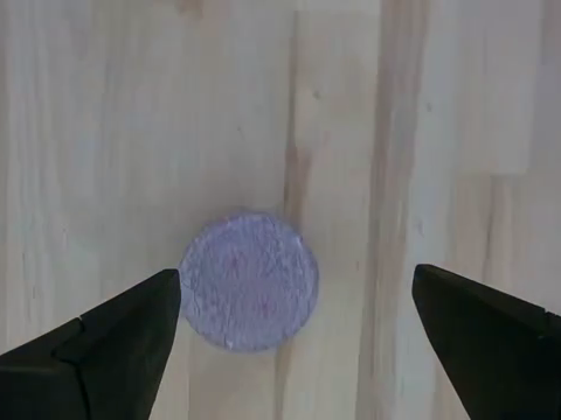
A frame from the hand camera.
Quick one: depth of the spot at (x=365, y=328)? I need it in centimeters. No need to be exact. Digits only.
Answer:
21
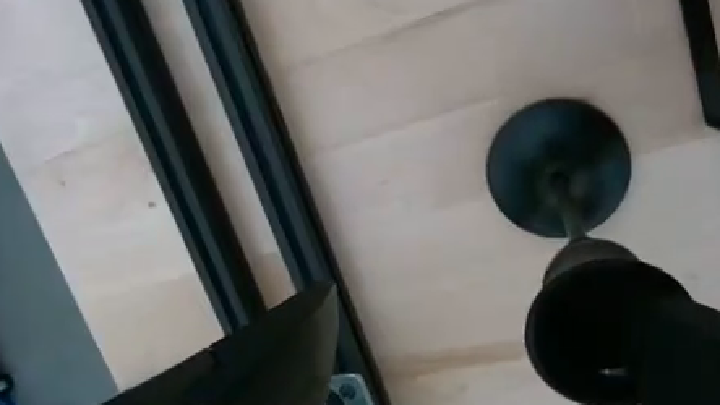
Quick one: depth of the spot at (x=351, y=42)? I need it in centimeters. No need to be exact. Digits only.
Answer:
27
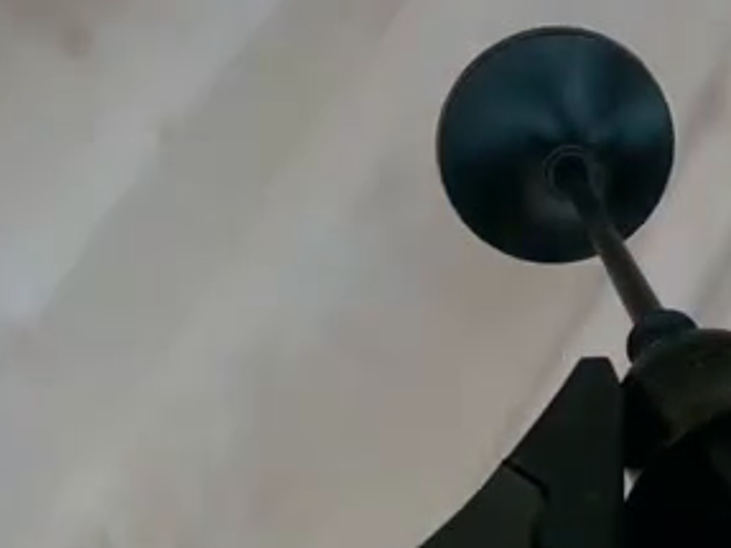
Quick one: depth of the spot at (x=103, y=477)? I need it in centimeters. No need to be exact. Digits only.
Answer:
35
